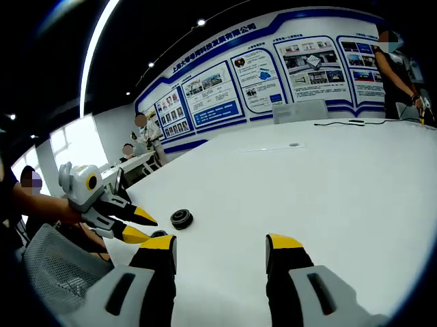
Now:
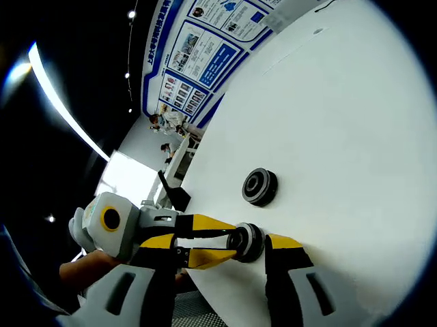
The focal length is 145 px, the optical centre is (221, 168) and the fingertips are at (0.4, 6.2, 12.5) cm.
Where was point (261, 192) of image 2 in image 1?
[180, 220]
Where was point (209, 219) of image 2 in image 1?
[145, 213]
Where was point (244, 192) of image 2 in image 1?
[172, 216]
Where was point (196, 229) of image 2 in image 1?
[136, 213]
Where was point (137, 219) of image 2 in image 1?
[101, 194]
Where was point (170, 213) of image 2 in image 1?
[123, 200]
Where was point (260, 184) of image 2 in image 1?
[182, 216]
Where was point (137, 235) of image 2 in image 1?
[95, 203]
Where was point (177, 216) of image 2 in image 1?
[127, 203]
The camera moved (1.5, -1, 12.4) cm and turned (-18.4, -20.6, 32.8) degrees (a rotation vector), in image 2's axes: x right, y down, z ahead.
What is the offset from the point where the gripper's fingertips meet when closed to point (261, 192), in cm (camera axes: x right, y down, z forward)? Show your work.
Same point in image 1: (180, 220)
Lens distortion: too large to triangulate
Depth ≈ 14.3 cm
Right of the camera ≈ 4.1 cm
Down from the camera ≈ 2.5 cm
Offset = (right, down, depth) - fingertips = (4.1, 2.5, 14.3) - (0.4, 6.2, 12.5) = (3.7, -3.7, 1.8) cm
Would the fingertips close on that exact spot? no
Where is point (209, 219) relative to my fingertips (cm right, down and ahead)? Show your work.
Same point in image 1: (145, 213)
Lens distortion: too large to triangulate
Depth ≈ 14.8 cm
Right of the camera ≈ -1.3 cm
Down from the camera ≈ 5.5 cm
Offset = (right, down, depth) - fingertips = (-1.3, 5.5, 14.8) - (0.4, 6.2, 12.5) = (-1.7, -0.7, 2.3) cm
Would the fingertips close on that exact spot? no
